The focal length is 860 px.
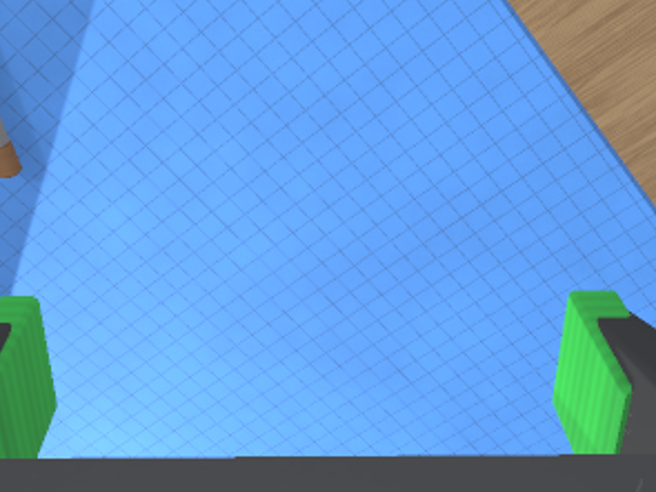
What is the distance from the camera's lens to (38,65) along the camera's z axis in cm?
35.0

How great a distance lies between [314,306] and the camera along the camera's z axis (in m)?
0.41

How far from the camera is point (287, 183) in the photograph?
381 millimetres

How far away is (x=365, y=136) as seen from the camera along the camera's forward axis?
0.37 metres

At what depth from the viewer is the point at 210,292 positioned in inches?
16.13

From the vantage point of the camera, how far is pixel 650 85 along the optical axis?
997mm

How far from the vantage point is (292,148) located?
372 mm

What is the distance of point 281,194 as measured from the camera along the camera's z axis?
0.38 meters

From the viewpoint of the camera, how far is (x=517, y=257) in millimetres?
402
